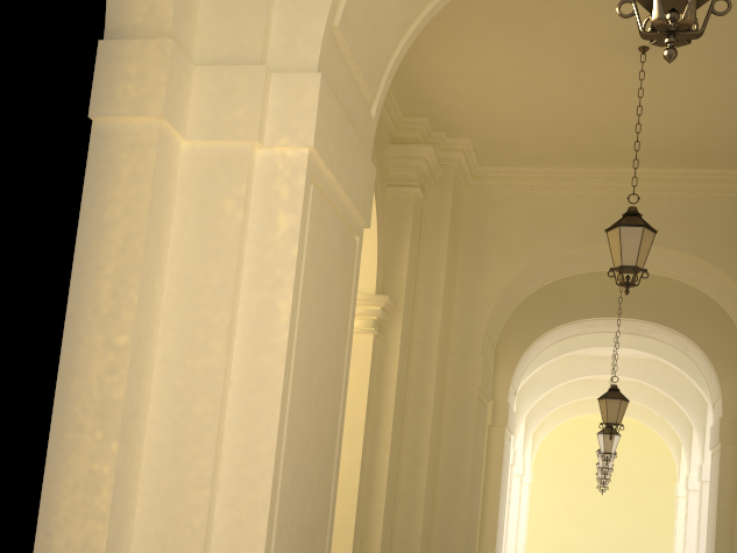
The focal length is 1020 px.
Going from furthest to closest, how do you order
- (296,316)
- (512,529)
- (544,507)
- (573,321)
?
(544,507), (512,529), (573,321), (296,316)

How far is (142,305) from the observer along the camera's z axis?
17.4ft

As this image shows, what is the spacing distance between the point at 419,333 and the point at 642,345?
11363 millimetres

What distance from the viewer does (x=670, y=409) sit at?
97.9ft

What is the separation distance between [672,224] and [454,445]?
4088 mm

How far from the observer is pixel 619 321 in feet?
60.1

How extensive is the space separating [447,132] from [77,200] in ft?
27.3

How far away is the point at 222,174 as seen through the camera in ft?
18.6

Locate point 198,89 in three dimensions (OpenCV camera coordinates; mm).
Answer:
(-942, -1026, 5780)

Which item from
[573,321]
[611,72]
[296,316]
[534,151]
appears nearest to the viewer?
[296,316]

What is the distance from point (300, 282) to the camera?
5.67 m

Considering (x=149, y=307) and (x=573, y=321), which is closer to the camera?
(x=149, y=307)

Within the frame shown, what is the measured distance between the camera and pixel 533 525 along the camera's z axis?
38.7 m

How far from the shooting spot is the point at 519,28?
10.5 meters

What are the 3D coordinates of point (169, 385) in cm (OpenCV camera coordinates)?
(-107, 58, 541)

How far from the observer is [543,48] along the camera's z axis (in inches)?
428

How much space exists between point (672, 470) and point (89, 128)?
36018 millimetres

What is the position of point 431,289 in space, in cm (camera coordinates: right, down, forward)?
(80, 17, 1316)

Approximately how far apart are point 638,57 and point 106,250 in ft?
23.6

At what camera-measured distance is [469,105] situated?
12387mm

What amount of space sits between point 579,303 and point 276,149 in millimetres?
13259

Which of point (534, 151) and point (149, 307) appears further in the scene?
point (534, 151)

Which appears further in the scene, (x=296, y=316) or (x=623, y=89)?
(x=623, y=89)
